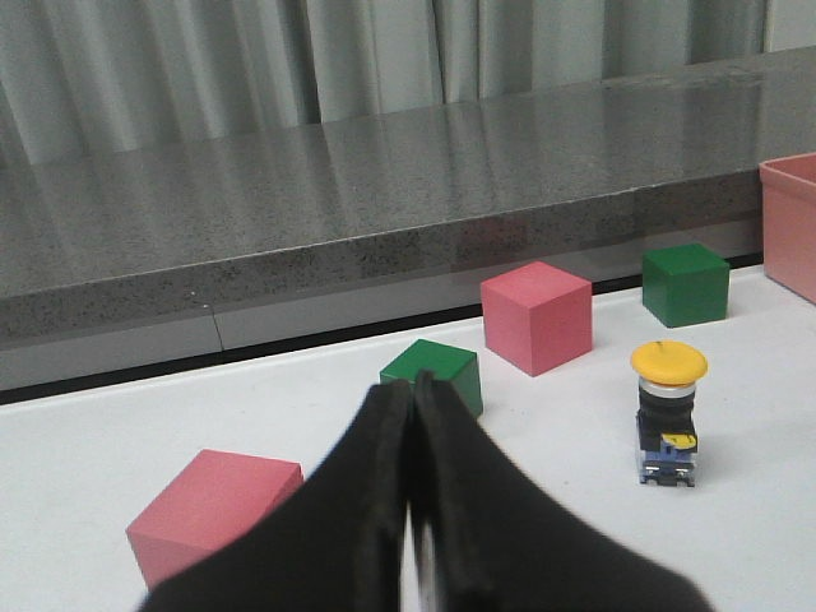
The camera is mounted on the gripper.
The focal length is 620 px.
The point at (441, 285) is 3.4 centimeters above the table.
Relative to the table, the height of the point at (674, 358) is 7.5 centimeters.
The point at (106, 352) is 2.5 centimeters above the table.
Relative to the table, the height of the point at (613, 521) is 0.0 centimeters.
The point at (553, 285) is 5.9 centimeters above the table.
